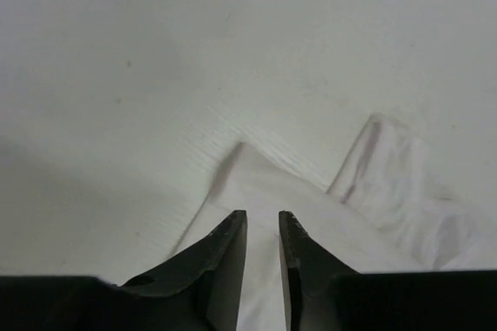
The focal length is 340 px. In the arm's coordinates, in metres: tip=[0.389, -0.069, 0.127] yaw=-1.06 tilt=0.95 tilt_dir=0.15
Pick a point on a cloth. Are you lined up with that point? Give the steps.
Cloth: pixel (382, 170)
Spot straight below the gripper: (202, 203)
Error right in the picture ≈ 0.160 m
Error up in the picture ≈ 0.024 m
Picture right, in the arm's axes = (cos(yaw), sin(yaw)) = (cos(-1.06), sin(-1.06)) = (0.489, -0.872)
Picture up, in the arm's axes = (-sin(yaw), cos(yaw)) = (0.872, 0.489)
Move = error right · picture right + error up · picture up = 0.160 · (0.489, -0.872) + 0.024 · (0.872, 0.489) = (0.099, -0.128) m
New position = tip + move = (0.389, -0.069) + (0.099, -0.128) = (0.488, -0.197) m
Length of the move = √(0.099² + (-0.128)²) = 0.162 m
Lined up (within 0.02 m)? 0.162 ≥ 0.02, so no
